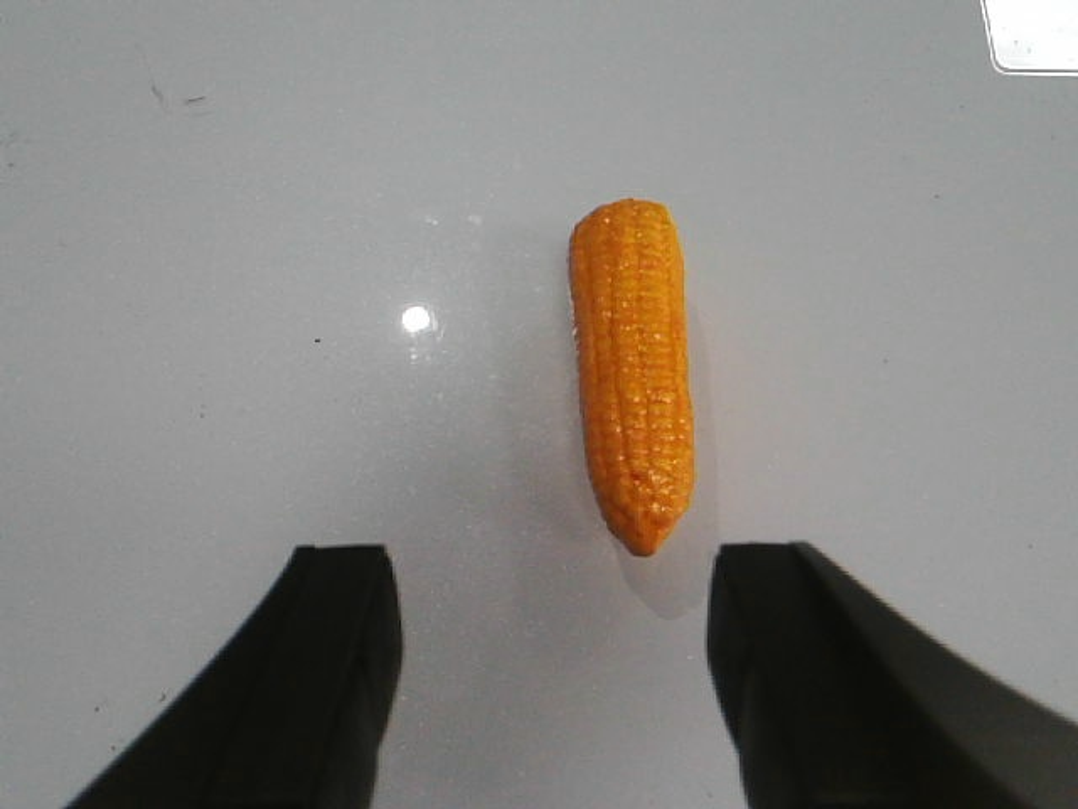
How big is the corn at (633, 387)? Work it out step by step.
True span ≈ 13.2 cm
Endpoints: (622, 201), (643, 554)
Span in pixels = sqrt((643 - 622)^2 + (554 - 201)^2) = 354 px
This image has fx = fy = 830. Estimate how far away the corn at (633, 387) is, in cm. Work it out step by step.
Distance = focal length * true span / span in pixels = 830 * 13.2 / 354 = 30.9 cm
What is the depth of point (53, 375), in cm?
35.2
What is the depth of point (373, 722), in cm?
9.6
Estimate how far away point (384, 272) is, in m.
0.36
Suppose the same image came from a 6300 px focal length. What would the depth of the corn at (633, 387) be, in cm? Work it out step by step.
Distance = focal length * true span / span in pixels = 6300 * 13.2 / 354 = 234.9 cm
